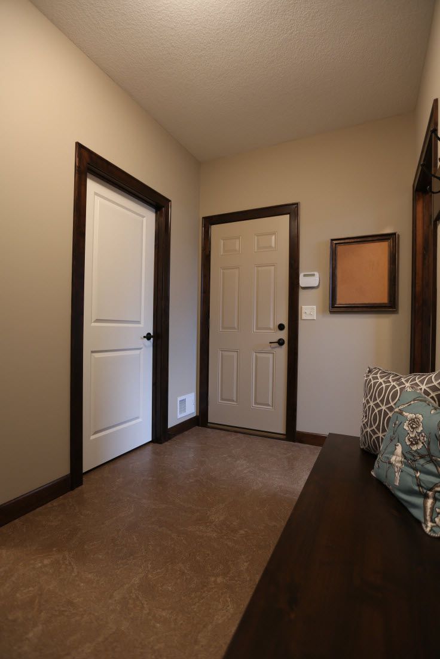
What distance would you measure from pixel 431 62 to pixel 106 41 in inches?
74.8

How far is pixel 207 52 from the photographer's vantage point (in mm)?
2131

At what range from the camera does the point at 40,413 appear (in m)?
1.91

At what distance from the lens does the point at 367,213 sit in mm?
2803

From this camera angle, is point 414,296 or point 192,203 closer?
point 414,296

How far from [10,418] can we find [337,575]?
1666 mm

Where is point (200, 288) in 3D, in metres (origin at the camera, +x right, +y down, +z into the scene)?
(-0.20, -0.42, 3.50)

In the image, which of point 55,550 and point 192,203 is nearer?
point 55,550

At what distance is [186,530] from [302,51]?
282cm

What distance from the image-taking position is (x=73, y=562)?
144cm

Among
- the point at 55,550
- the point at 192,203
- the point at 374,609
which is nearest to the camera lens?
the point at 374,609

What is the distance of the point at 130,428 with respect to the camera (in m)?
2.72

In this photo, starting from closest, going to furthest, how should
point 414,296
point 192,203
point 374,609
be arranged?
point 374,609
point 414,296
point 192,203

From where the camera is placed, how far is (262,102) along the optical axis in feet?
8.54

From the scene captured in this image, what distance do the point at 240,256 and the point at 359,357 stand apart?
4.71 ft

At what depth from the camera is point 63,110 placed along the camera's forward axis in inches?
79.4

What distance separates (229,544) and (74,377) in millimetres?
1278

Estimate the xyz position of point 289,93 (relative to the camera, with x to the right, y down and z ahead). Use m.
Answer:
(0.51, -1.72, 2.49)

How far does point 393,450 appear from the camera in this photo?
111 centimetres

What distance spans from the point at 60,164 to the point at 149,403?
1.88 m

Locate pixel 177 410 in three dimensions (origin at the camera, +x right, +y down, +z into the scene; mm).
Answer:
(-399, 761, 3195)

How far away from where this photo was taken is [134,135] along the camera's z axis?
103 inches

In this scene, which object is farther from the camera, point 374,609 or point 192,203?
point 192,203
